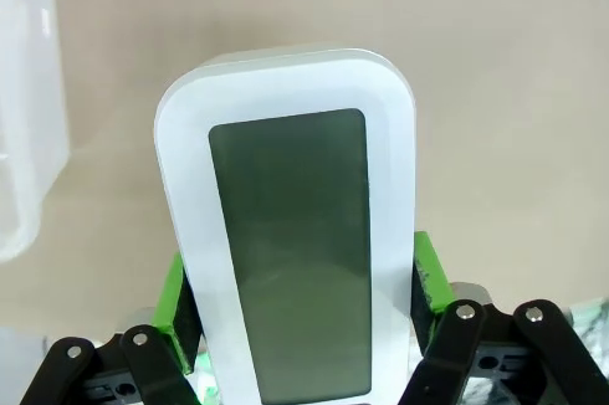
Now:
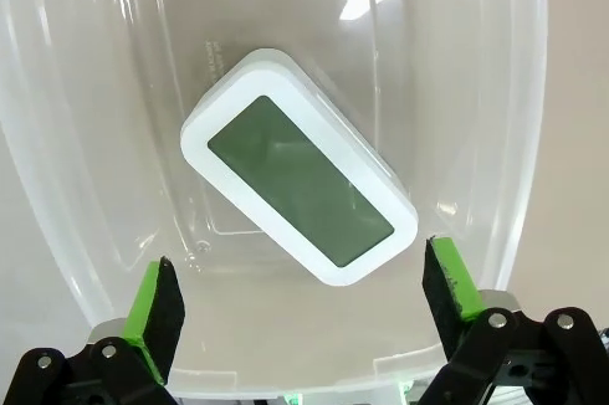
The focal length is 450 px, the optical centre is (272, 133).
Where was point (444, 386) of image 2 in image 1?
on the gripper
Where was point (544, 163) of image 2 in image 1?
hidden
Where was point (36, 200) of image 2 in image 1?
out of view
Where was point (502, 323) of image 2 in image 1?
on the gripper
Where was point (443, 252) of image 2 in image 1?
on the gripper
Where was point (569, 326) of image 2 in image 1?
on the gripper
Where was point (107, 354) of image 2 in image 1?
on the gripper
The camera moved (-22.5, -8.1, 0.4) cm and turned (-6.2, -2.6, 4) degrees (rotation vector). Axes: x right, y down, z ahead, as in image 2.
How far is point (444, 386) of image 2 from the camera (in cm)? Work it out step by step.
In image 1: it moves with the camera, so can't triangulate
Depth by eye: about 6.9 cm
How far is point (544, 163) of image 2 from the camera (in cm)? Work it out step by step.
In image 1: hidden, so can't triangulate
Depth by eye: about 28.0 cm
